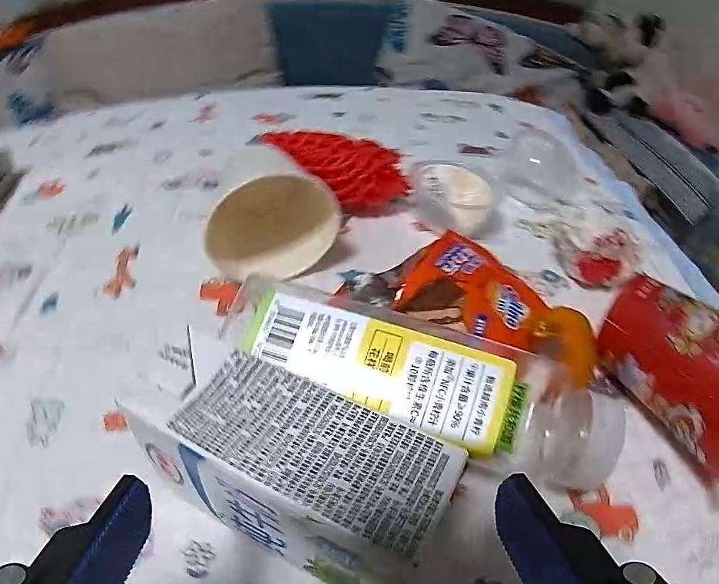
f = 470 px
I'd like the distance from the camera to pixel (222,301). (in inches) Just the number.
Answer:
10.4
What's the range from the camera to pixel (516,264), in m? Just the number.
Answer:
0.311
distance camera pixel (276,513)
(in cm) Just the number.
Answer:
12.1
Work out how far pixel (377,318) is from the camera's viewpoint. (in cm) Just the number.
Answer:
17.5
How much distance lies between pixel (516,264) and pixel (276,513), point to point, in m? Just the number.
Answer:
0.244
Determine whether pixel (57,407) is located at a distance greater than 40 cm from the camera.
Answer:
No.
